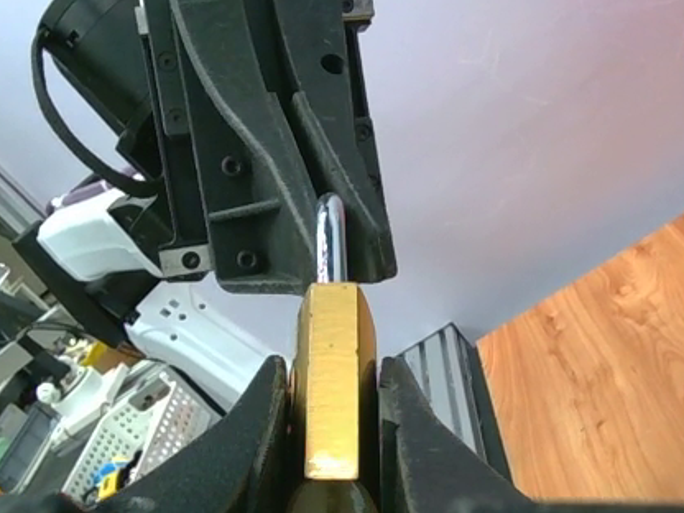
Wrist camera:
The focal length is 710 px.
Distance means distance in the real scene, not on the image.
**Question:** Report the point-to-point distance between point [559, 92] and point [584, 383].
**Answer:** Approximately 0.30 m

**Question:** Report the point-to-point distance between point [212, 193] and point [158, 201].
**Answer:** Approximately 0.14 m

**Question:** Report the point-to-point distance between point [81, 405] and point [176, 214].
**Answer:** Approximately 1.29 m

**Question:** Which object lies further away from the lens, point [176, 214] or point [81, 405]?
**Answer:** Point [81, 405]

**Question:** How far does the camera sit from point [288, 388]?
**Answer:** Approximately 0.12 m

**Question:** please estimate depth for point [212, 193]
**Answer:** Approximately 0.22 m

